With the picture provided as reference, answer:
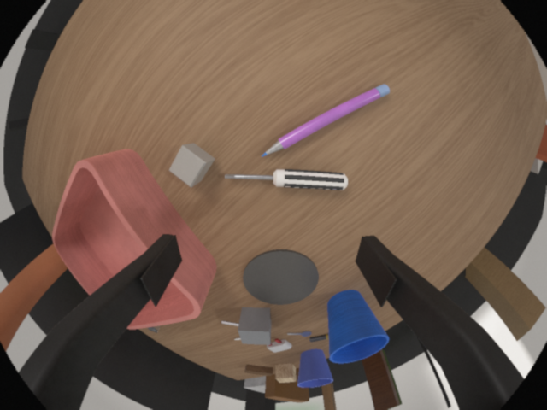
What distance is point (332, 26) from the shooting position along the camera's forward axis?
125 millimetres

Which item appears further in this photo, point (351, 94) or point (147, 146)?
point (147, 146)

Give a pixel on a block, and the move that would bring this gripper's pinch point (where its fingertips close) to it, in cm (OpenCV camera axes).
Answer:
(255, 325), offset (-2.3, 14.2, 12.3)

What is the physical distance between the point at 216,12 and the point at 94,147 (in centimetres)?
23.0

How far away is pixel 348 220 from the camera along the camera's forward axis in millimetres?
202

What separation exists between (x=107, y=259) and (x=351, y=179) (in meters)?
0.402

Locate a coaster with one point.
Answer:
(280, 277)

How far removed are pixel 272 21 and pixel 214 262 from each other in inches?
11.10

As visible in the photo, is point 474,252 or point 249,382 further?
point 249,382

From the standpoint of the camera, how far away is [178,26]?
12.2 cm

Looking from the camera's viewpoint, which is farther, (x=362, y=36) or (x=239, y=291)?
(x=239, y=291)

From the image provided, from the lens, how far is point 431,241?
0.213 m

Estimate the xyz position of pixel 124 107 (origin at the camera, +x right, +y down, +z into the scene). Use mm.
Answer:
(-177, -116, 155)

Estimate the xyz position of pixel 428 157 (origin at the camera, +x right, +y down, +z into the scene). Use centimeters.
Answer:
(18.7, -5.7, 17.0)

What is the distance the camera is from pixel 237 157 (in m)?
0.179

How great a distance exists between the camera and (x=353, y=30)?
0.407 feet

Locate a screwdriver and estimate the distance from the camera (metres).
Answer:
(301,178), 0.168 metres

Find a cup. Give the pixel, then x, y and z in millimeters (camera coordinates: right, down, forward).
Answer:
(352, 328), at (92, 144, 176)

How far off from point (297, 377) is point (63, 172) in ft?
6.584

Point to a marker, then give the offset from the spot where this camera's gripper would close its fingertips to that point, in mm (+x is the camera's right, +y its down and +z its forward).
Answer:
(328, 118), offset (52, -104, 49)

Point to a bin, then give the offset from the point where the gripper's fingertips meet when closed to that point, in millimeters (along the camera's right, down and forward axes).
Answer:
(113,246), offset (-257, 41, 122)

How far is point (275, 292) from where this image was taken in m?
0.239

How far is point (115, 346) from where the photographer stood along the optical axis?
31.7 centimetres
